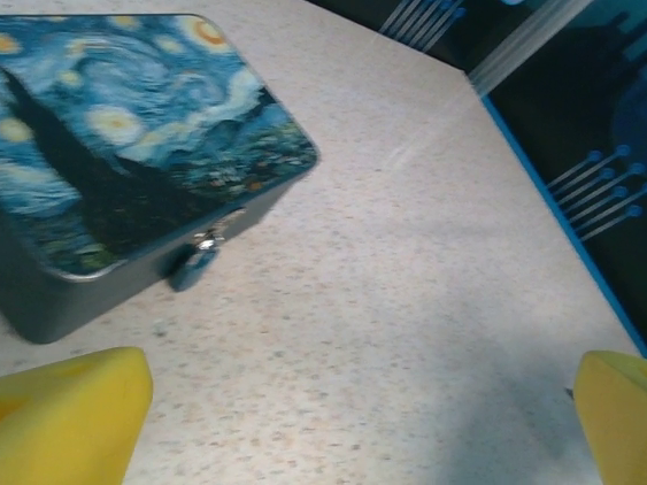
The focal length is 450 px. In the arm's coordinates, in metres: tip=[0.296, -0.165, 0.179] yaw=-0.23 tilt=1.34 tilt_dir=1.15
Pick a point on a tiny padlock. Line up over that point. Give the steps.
Tiny padlock: pixel (194, 264)
Going straight down, the gripper lands: below the image
Gap right in the image ≈ -0.009 m
Gap up in the image ≈ 0.110 m
Image right, in the arm's axes = (cos(yaw), sin(yaw)) = (cos(-0.23), sin(-0.23)) = (0.974, -0.228)
Image up, in the arm's axes = (-sin(yaw), cos(yaw)) = (0.228, 0.974)
Move = gap right × image right + gap up × image up = -0.009 × (0.974, -0.228) + 0.110 × (0.228, 0.974) = (0.016, 0.109) m
Target = tip + move = (0.296, -0.165) + (0.016, 0.109) = (0.312, -0.056) m
Distance to move = √(0.016² + 0.109²) = 0.110 m
Already lined up (within 0.02 m)? 0.110 ≥ 0.02, so no
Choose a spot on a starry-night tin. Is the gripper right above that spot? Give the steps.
Starry-night tin: pixel (114, 140)
Going straight down, the gripper lands: below the image
Gap right in the image ≈ -0.071 m
Gap up in the image ≈ 0.119 m
Image right, in the arm's axes = (cos(yaw), sin(yaw)) = (cos(-0.23), sin(-0.23)) = (0.974, -0.228)
Image up, in the arm's axes = (-sin(yaw), cos(yaw)) = (0.228, 0.974)
Move = gap right × image right + gap up × image up = -0.071 × (0.974, -0.228) + 0.119 × (0.228, 0.974) = (-0.042, 0.132) m
Target = tip + move = (0.296, -0.165) + (-0.042, 0.132) = (0.254, -0.033) m
Distance to move = √((-0.042)² + 0.132²) = 0.139 m
Lined up (within 0.02 m)? 0.139 ≥ 0.02, so no
